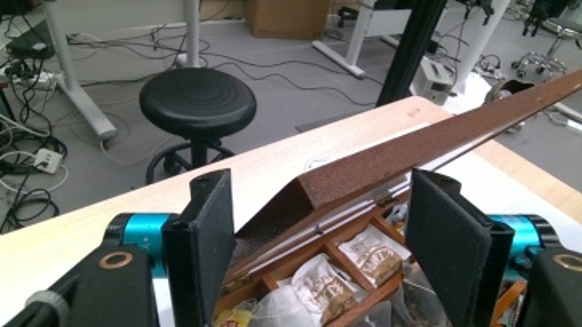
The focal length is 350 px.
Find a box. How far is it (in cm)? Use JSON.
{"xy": [281, 20], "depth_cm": 227.5}
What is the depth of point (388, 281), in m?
0.276
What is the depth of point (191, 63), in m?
1.739
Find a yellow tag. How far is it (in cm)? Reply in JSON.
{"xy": [231, 321], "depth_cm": 23.8}
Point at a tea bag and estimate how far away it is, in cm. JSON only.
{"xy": [371, 250], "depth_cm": 30.0}
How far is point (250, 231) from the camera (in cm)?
11.2
